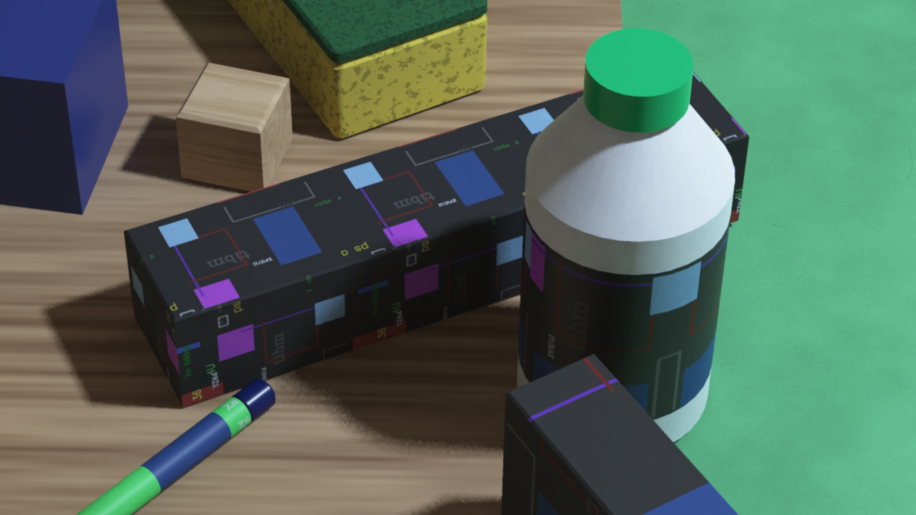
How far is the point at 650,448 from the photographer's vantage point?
24.91 inches

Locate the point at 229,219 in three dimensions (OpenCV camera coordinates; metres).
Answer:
(-0.072, -0.012, 0.732)

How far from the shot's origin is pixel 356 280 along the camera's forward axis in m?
0.72

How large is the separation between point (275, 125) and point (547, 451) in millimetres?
204

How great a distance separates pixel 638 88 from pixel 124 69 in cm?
27.1

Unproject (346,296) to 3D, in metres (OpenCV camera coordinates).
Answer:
(-0.035, 0.012, 0.728)

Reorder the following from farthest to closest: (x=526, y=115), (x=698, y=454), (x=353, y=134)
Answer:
(x=353, y=134), (x=526, y=115), (x=698, y=454)

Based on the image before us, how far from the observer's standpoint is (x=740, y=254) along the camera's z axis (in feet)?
2.57

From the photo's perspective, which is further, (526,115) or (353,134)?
(353,134)

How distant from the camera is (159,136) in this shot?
0.82m

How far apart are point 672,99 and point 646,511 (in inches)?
4.46

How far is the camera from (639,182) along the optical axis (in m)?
0.65

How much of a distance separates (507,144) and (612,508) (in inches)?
7.00

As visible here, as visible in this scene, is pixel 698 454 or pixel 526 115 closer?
pixel 698 454

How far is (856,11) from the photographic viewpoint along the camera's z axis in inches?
34.65

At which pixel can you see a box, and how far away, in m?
[349,252], 0.723 m

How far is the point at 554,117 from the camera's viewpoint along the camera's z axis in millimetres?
770

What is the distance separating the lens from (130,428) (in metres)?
0.72
